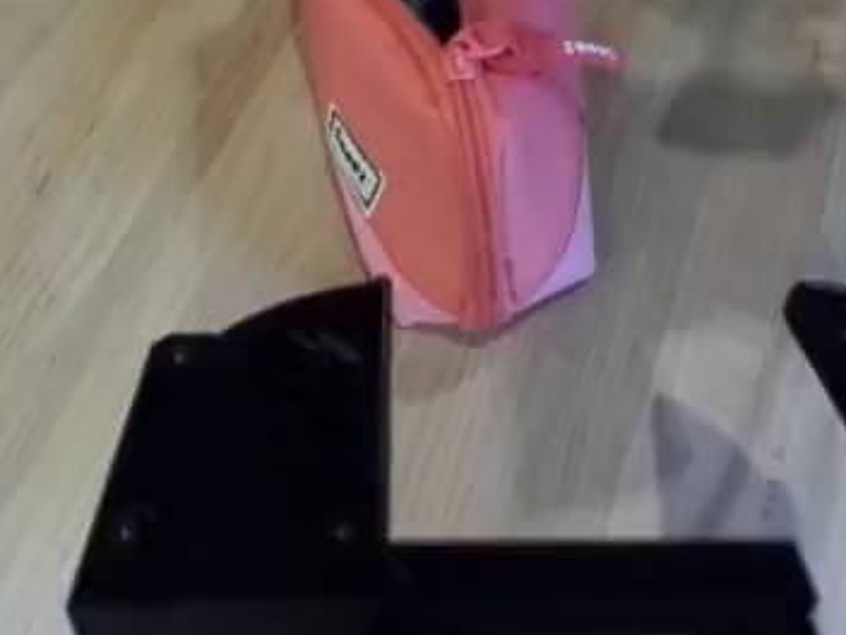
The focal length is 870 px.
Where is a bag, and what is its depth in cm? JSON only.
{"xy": [450, 128], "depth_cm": 25.0}
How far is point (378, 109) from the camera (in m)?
0.272
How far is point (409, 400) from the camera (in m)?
0.301
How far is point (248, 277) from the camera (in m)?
0.321
